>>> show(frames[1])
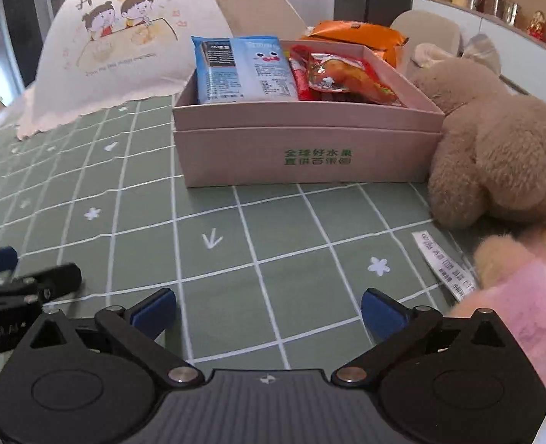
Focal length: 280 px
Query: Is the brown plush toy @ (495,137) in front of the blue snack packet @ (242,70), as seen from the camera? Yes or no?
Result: yes
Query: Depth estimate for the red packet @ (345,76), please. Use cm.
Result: 22.4 centimetres
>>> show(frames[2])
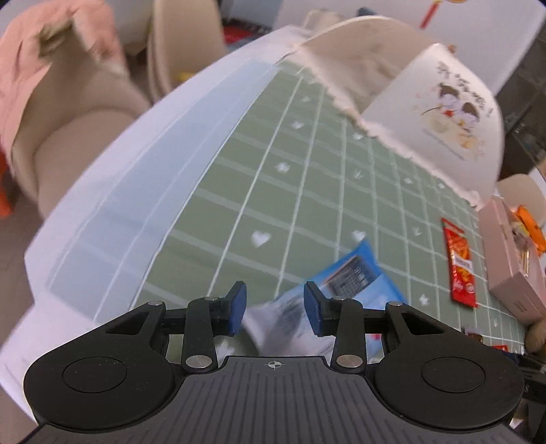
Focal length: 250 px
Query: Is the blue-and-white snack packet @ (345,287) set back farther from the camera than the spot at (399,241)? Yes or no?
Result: no
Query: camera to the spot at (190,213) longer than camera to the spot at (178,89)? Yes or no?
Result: no
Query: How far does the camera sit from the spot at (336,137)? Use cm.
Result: 35.2 centimetres
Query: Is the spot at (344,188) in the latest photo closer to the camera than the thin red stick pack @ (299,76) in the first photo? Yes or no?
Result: no
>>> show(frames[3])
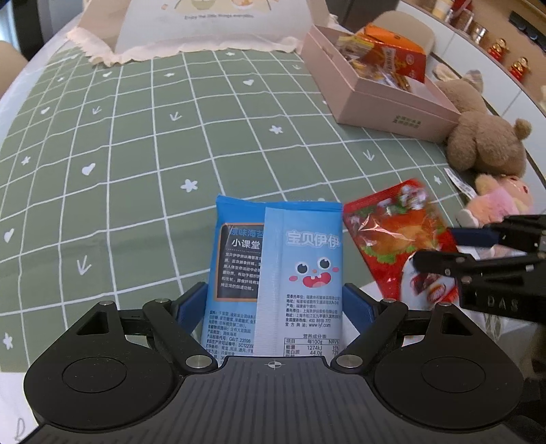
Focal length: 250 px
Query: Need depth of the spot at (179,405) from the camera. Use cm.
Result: 4.3 centimetres
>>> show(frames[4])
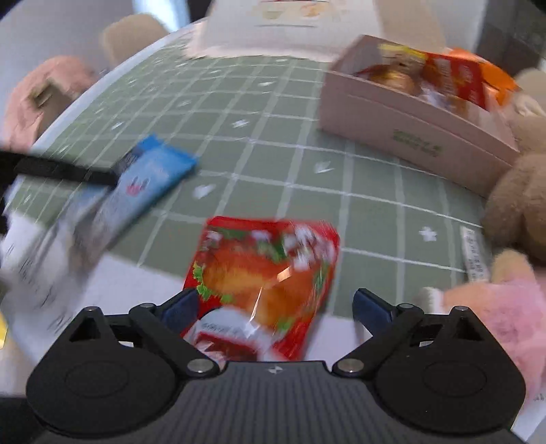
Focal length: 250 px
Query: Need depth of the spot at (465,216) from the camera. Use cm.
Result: 18.4 centimetres
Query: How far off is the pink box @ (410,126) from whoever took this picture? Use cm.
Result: 18.9 centimetres
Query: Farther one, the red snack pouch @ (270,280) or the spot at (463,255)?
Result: the spot at (463,255)
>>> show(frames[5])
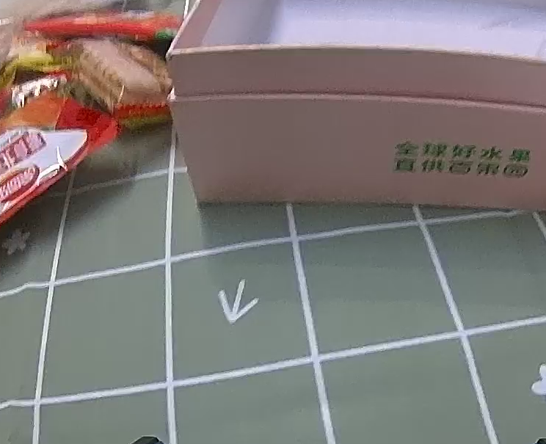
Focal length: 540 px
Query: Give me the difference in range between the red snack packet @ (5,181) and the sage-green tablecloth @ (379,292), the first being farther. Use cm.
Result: 3.6 centimetres
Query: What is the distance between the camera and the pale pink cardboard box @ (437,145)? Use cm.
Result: 18.3 centimetres
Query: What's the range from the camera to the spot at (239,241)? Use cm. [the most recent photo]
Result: 20.0 centimetres
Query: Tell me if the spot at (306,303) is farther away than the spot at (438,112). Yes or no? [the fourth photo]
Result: no
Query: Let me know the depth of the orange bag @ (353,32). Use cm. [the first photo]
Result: 31.0 centimetres
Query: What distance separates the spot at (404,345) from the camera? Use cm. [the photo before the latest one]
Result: 6.5 centimetres
